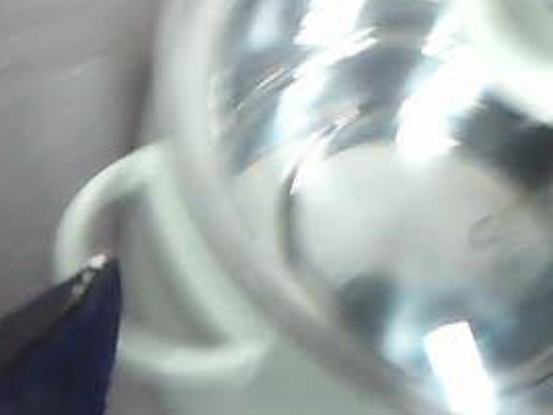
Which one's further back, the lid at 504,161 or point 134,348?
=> The lid at 504,161.
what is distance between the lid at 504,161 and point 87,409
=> 0.350 m.
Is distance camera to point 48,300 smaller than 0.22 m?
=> Yes.
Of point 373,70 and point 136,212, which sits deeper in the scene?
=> Point 373,70.
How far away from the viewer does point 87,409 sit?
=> 0.122 m.
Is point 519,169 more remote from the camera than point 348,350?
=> Yes.
